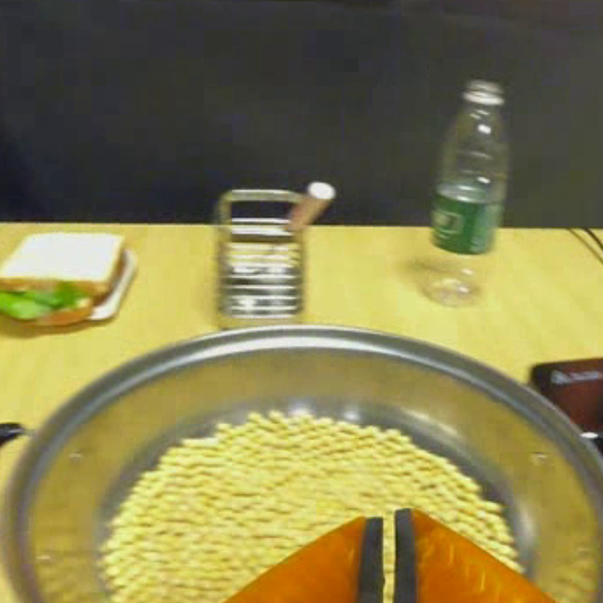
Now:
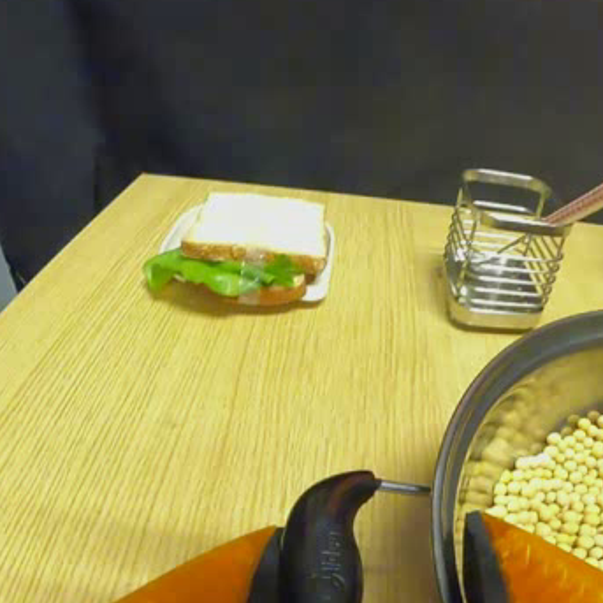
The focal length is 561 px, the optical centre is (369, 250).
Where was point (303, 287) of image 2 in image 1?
[90, 307]
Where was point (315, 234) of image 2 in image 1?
[106, 262]
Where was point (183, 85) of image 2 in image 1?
[23, 136]
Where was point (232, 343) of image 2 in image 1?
[32, 359]
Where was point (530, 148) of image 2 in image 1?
[331, 161]
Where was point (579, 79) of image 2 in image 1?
[377, 91]
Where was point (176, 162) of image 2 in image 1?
[27, 209]
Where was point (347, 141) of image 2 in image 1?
[169, 173]
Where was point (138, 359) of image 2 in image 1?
out of view
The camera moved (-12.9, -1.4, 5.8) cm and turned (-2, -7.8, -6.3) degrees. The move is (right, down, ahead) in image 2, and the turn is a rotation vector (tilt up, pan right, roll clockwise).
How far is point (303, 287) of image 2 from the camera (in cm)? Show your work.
In image 1: (90, 307)
Lens distortion: too large to triangulate
Estimated depth ≈ 39.5 cm
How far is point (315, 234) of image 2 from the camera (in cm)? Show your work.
In image 1: (106, 262)
Lens distortion: too large to triangulate
Estimated depth ≈ 42.2 cm
